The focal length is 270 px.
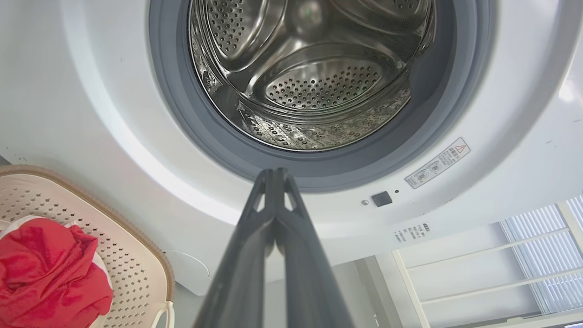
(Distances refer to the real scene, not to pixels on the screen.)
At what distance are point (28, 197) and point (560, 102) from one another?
64.5 centimetres

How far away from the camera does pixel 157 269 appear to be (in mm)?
418

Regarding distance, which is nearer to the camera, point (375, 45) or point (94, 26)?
point (94, 26)

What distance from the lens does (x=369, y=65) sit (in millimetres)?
663

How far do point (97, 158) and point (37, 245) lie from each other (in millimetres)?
136

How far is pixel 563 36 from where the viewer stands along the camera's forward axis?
232 mm

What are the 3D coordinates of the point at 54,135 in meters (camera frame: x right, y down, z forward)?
(-0.320, -0.039, 0.335)

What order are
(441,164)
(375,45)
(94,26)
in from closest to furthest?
(94,26) → (441,164) → (375,45)

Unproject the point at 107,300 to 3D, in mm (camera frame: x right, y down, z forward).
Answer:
(-279, 207, 383)

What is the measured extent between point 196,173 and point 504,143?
0.389 meters

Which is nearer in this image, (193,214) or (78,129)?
(78,129)

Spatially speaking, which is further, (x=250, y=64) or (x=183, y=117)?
(x=250, y=64)

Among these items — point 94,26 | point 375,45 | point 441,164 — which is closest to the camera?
point 94,26

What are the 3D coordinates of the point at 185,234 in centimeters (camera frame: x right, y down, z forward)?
(-18.0, 11.9, 44.0)

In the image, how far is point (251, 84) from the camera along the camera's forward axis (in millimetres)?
712

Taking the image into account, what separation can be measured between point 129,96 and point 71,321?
0.984 ft

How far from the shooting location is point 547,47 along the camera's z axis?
9.64 inches

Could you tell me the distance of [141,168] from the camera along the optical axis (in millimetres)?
358

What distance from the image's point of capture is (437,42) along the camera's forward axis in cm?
28.4

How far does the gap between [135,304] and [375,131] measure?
1.516ft

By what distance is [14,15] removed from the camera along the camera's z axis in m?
0.244

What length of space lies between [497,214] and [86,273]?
0.576m

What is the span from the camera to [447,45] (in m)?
0.268
